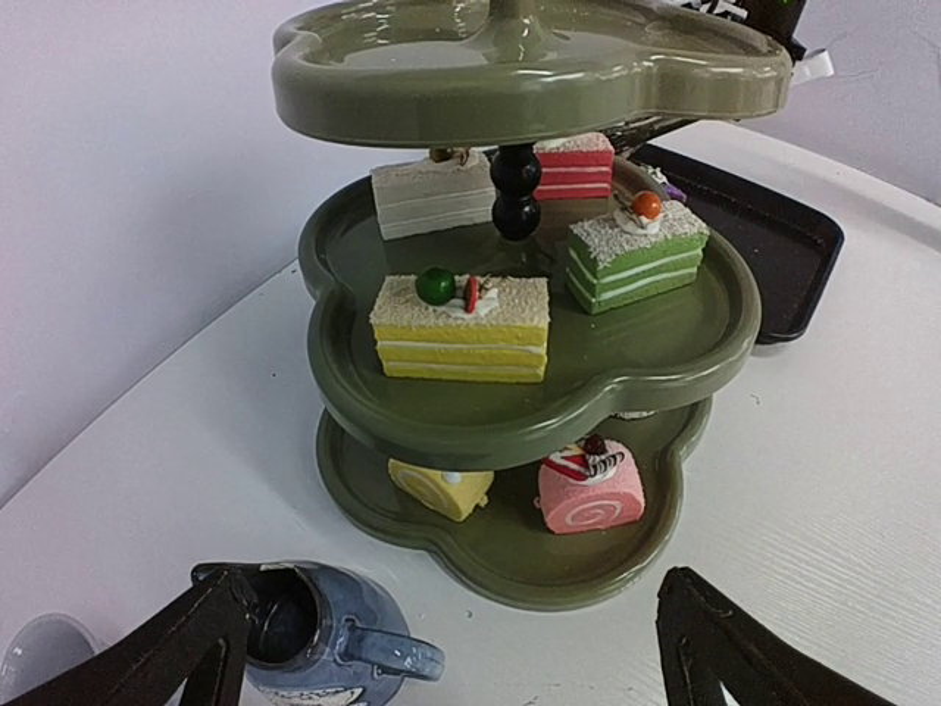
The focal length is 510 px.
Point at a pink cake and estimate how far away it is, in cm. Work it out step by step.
Pixel: (590, 491)
Edges: (539, 497), (638, 472)
Span in pixels = √((638 - 539)² + (497 - 472)²) = 102 px
Actual span ≈ 5.5 cm
Depth = focal length · actual span / span in pixels = 510 · 5.5 / 102 = 27.5 cm
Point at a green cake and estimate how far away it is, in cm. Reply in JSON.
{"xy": [628, 258], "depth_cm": 20.1}
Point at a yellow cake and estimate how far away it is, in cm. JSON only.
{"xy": [449, 493], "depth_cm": 26.9}
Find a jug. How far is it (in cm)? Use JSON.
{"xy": [331, 643], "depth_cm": 18.5}
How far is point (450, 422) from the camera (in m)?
0.182
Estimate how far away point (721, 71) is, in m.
0.108
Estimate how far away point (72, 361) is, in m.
0.376
